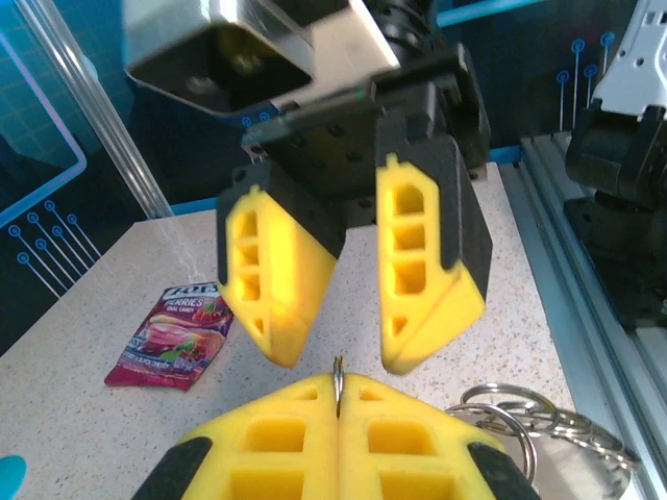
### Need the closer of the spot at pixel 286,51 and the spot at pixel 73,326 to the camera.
the spot at pixel 286,51

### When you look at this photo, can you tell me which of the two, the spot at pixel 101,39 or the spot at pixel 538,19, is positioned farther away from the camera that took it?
the spot at pixel 101,39

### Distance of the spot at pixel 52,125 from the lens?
0.685 m

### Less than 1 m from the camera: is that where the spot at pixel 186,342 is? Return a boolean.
true

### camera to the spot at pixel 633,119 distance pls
0.312 m

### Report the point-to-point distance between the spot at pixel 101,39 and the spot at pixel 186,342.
0.575 m

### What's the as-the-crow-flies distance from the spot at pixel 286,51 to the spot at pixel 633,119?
0.324 m

